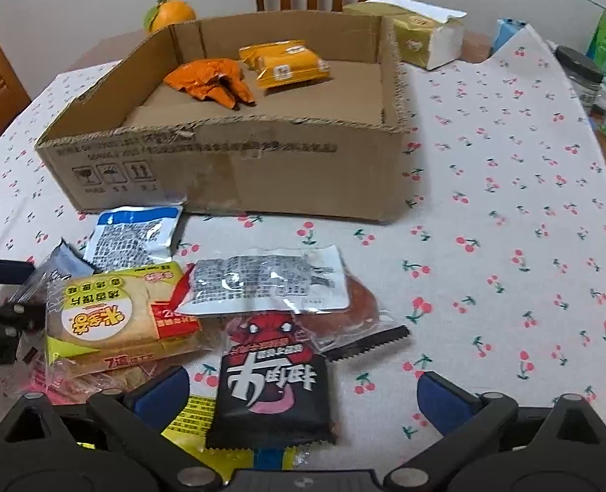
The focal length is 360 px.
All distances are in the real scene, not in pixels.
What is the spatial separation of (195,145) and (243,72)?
0.21 metres

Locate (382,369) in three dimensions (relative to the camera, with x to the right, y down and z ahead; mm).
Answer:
(42, 64, 180)

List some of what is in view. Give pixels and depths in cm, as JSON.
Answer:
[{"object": "yellow toast pack", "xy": [117, 315], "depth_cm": 16.4}, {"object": "low cardboard box", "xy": [239, 169], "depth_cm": 21.1}, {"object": "tissue box", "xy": [428, 37], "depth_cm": 34.6}, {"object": "cherry-print cloth", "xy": [511, 247], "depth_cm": 22.4}, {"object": "orange", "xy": [169, 13], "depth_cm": 43.2}, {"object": "blue-white pouch", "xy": [136, 235], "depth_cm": 23.2}]

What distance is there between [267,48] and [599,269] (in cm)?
36.7

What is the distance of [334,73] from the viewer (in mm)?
350

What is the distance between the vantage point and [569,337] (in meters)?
0.18

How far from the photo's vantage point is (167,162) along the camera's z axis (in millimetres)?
210

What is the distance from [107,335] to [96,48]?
67.1cm

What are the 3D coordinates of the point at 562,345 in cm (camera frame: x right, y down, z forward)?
(16.4, 5.7, 17.9)

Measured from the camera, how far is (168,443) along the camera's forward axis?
0.06 metres

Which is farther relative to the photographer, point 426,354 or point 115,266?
point 115,266

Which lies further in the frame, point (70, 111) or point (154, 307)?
point (70, 111)

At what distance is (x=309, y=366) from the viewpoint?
16.3 centimetres

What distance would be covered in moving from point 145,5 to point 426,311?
4.827ft

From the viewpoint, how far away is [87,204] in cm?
24.9

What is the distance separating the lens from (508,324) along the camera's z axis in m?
0.19

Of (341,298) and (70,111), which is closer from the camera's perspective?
(341,298)

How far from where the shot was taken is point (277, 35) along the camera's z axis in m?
0.36
